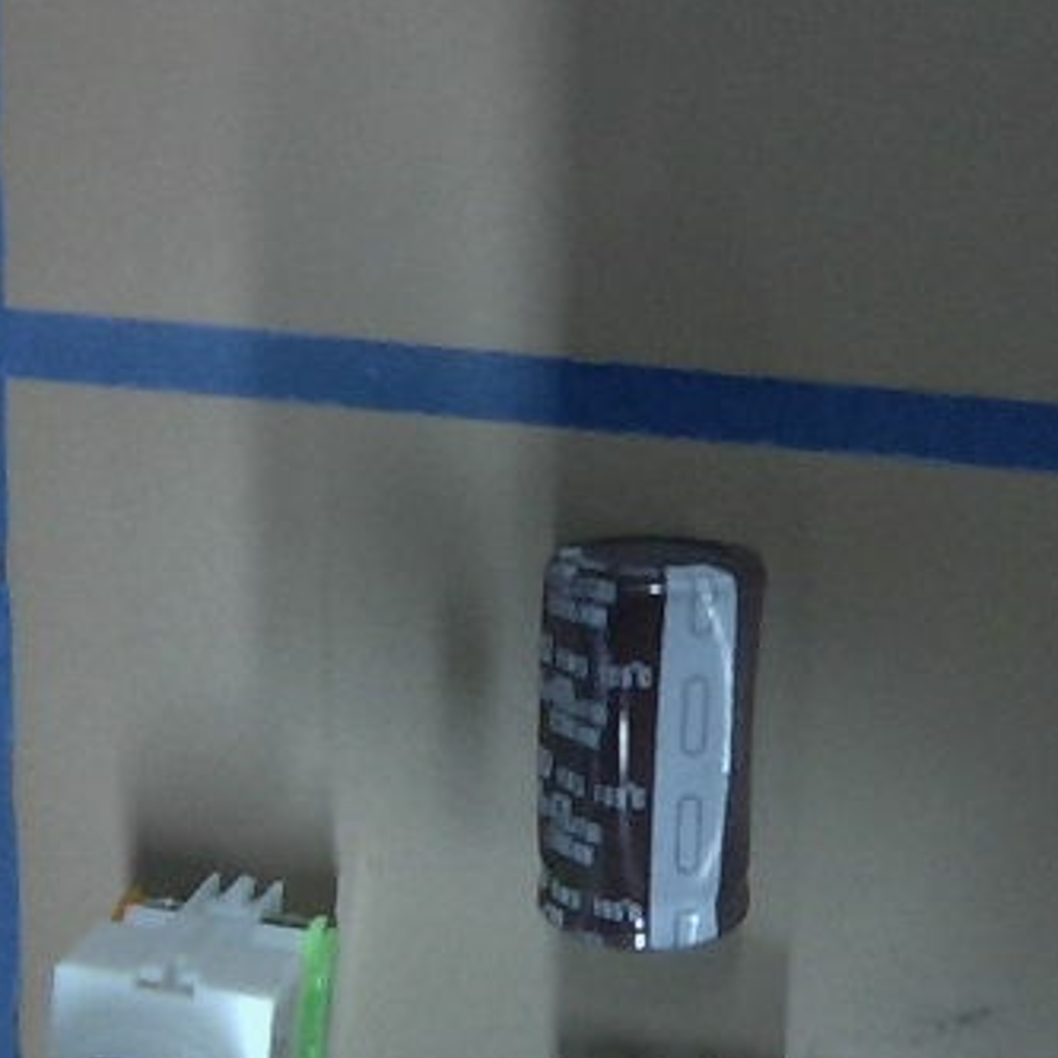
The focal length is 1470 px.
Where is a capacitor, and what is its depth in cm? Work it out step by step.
Position in the image: (652, 621)
Opposite edges: (539, 738), (749, 748)
Span in the image = √((749 - 539)² + (748 - 738)²) = 210 px
Actual span ≈ 2.8 cm
Depth = focal length · actual span / span in the image = 1470 · 2.8 / 210 = 19.6 cm
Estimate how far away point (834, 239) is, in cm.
20.4
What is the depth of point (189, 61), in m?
0.202
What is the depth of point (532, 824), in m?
0.226
